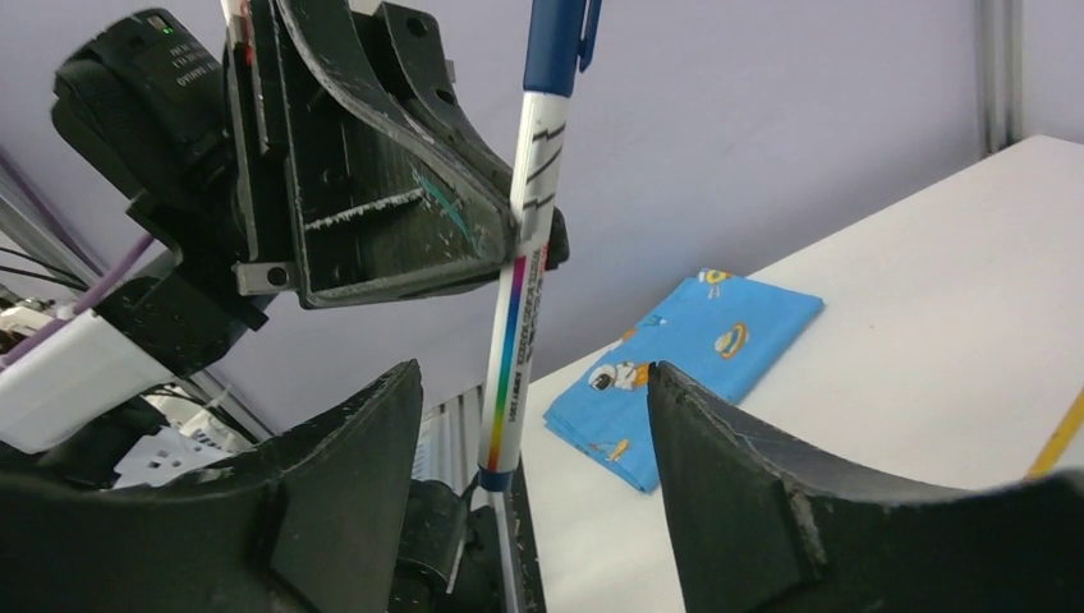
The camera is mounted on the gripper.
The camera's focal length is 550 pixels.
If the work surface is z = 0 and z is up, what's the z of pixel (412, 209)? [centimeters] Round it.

39 cm.

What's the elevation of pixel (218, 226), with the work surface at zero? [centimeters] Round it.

39 cm.

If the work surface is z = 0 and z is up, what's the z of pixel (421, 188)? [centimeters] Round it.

39 cm.

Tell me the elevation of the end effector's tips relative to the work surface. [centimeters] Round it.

34 cm.

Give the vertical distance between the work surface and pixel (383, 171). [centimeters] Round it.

40 cm.

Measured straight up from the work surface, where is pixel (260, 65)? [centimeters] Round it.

44 cm.

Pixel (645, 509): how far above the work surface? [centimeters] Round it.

0 cm.

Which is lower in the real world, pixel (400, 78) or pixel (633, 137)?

Pixel (633, 137).

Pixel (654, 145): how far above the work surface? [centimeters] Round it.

19 cm.

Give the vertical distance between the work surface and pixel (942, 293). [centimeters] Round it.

0 cm.

